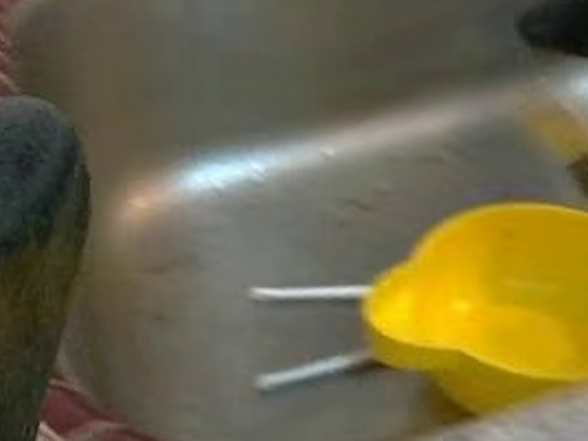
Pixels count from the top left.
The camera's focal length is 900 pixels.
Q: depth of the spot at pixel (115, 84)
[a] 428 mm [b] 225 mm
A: [a]
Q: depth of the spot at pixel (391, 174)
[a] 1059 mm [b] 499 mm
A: [b]
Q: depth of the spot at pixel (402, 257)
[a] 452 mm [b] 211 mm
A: [a]
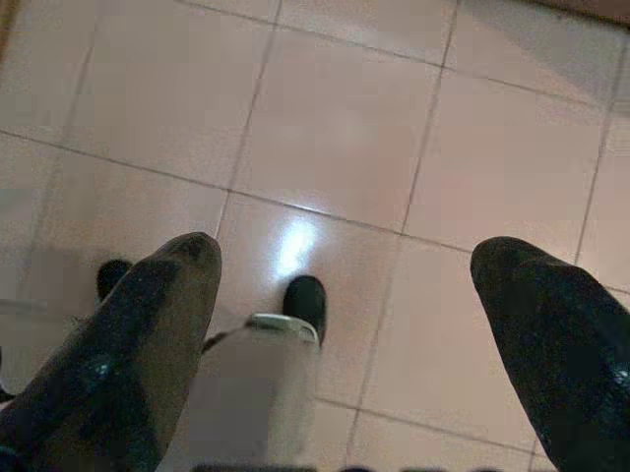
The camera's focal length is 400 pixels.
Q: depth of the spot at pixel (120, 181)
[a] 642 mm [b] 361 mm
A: [a]
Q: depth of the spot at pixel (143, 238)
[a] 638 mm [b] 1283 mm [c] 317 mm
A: [a]
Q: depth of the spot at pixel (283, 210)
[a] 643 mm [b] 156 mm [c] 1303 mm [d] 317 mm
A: [a]
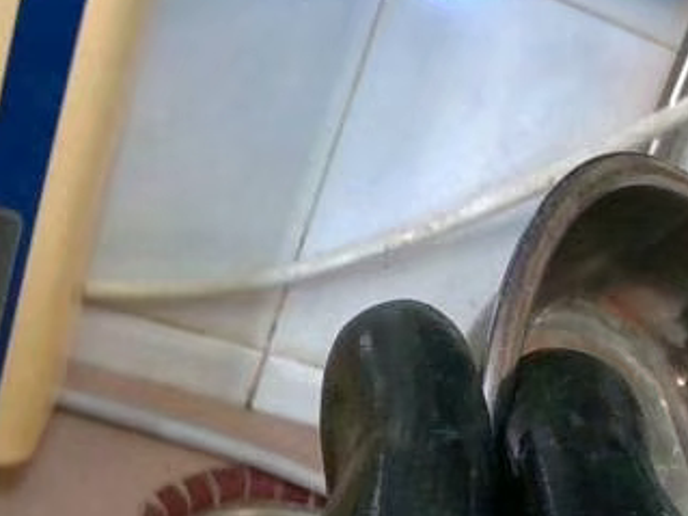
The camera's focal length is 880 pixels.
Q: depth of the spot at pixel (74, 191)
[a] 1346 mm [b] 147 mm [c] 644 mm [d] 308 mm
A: [d]
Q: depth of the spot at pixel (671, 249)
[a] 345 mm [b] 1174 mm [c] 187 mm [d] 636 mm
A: [c]
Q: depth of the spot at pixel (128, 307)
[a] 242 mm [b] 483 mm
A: [b]
